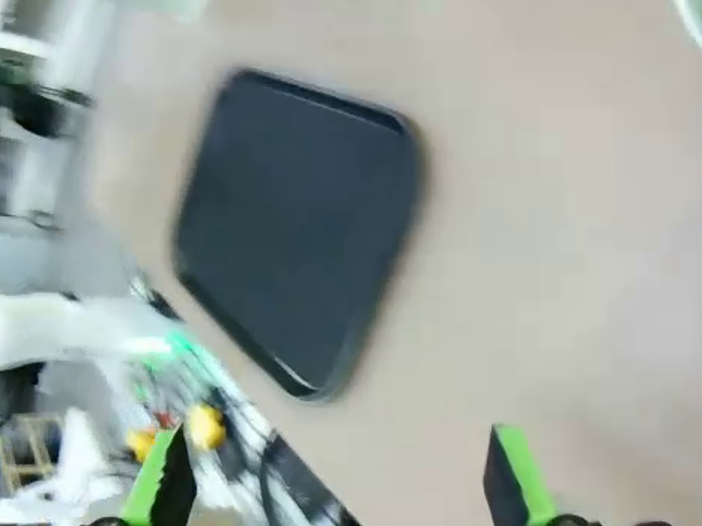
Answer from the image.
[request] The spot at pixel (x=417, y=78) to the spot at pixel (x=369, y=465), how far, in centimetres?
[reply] ~31.8 centimetres
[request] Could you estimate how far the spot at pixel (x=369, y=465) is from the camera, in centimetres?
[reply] ~42.3 centimetres
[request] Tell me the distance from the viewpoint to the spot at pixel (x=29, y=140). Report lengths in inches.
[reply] ~140.9 inches
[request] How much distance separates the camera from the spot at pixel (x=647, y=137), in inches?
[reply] ~11.7 inches
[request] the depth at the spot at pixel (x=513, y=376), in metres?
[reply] ~0.349 metres
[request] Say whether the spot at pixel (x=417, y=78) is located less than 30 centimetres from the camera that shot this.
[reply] no
